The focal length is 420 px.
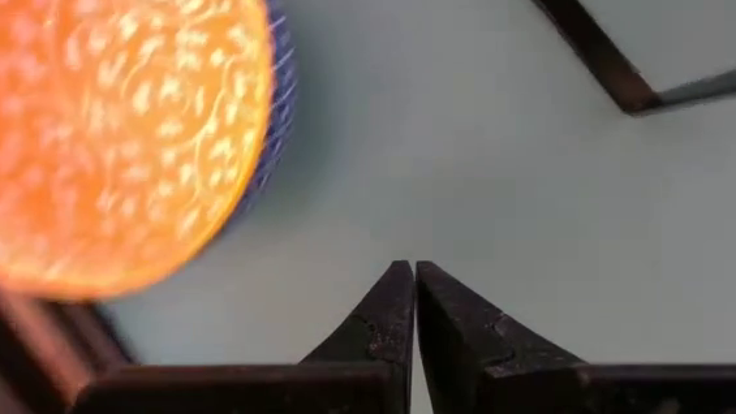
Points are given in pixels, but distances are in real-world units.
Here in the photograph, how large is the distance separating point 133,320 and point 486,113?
0.171 metres

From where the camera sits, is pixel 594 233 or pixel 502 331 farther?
pixel 594 233

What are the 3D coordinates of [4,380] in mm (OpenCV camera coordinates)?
(-171, 82, 198)

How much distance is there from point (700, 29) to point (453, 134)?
0.285 feet

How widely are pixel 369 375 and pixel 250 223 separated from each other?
0.474 ft

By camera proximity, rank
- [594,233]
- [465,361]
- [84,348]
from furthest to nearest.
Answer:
[84,348]
[594,233]
[465,361]

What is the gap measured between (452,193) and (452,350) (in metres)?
0.092

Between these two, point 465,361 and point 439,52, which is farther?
point 439,52

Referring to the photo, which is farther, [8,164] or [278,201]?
[278,201]

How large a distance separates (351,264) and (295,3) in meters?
0.102

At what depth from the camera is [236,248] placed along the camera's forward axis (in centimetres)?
17.3

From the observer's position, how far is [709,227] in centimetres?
14.2

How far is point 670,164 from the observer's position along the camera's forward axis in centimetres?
14.2

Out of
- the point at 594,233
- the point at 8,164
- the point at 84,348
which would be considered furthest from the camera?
the point at 84,348

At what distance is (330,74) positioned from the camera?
6.29 inches

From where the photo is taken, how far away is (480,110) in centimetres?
15.1

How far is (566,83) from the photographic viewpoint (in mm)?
145

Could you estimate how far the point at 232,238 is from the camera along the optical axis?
173 millimetres

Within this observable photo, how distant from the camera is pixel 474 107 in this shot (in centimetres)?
15.2

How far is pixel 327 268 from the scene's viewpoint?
0.167 meters

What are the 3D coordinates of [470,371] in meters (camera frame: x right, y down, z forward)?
(0.015, 0.025, 0.062)

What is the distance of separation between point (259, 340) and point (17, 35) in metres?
0.130

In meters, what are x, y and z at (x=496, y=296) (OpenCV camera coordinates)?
(0.048, 0.033, 0.157)
